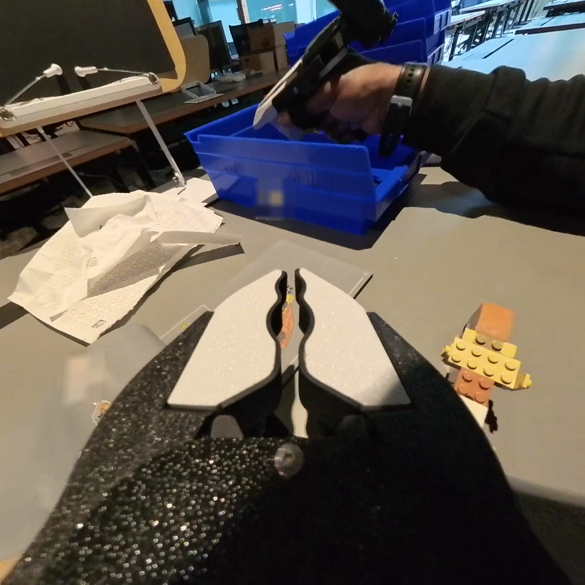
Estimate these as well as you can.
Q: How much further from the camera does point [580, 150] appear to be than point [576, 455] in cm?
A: 8.3 centimeters.
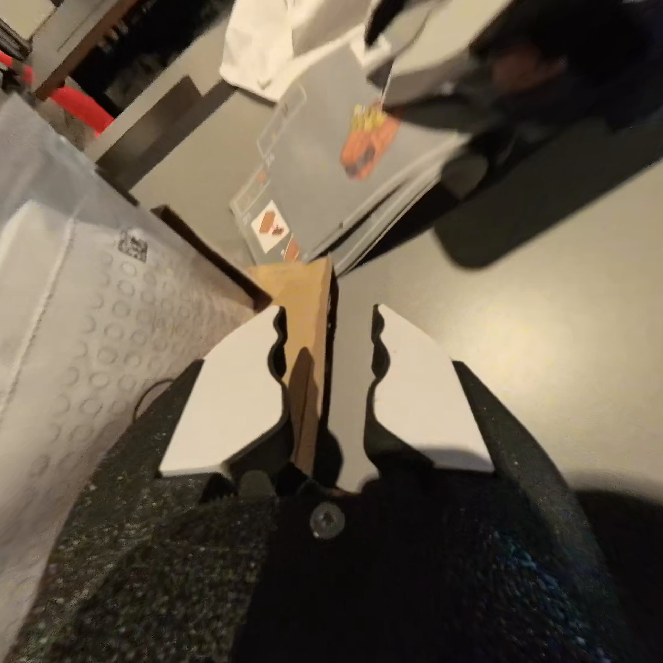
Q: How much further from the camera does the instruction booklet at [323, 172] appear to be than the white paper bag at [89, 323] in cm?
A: 9.1 centimeters.
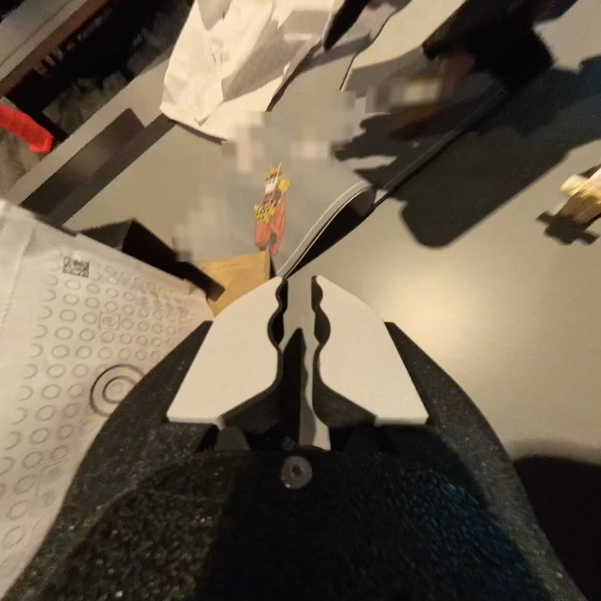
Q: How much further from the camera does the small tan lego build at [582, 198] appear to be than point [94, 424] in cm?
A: 2.6 centimeters.
